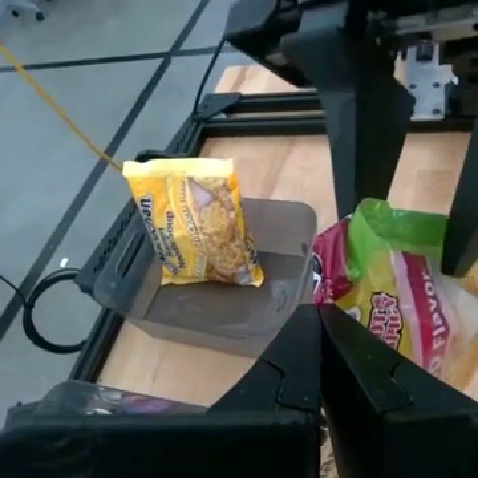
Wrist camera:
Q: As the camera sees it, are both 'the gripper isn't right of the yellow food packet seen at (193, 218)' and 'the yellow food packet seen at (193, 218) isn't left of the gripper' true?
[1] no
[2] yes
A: 1
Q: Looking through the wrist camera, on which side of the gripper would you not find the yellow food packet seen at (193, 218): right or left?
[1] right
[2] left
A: 1
